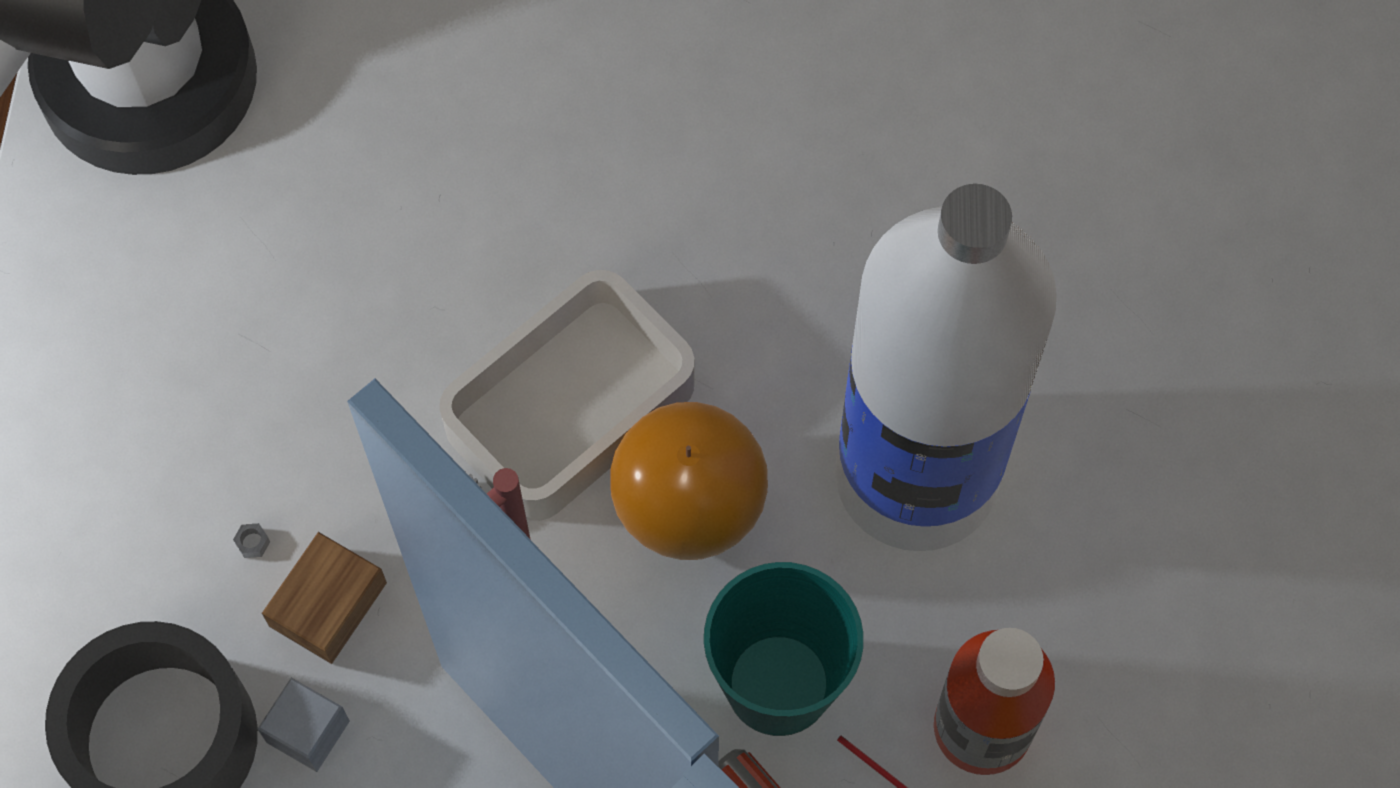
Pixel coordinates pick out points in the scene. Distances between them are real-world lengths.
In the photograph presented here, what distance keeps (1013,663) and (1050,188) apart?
13.39 inches

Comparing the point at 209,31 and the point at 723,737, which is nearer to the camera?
the point at 723,737

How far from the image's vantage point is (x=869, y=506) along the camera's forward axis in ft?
4.18

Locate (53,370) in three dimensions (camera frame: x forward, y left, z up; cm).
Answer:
(134.8, 35.3, 1.3)

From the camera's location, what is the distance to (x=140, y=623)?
1.24 m

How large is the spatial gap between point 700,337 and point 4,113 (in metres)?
1.12

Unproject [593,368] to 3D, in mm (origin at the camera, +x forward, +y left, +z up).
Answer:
(1345, 58, 14)

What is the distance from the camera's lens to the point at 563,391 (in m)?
1.34

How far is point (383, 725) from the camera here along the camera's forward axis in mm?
1273

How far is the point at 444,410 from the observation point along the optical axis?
1304 millimetres

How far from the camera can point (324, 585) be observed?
127.4 cm

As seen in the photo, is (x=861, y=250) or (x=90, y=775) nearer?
(x=90, y=775)

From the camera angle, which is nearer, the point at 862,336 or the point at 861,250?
the point at 862,336

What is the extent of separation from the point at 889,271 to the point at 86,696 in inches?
18.67

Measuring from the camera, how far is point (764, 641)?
128.6 cm

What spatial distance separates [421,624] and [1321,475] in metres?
0.49

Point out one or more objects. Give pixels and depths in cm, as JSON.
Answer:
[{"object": "nut", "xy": [246, 532], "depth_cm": 130.8}, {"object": "block", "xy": [303, 724], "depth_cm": 124.1}]

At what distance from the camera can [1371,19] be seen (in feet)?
4.69
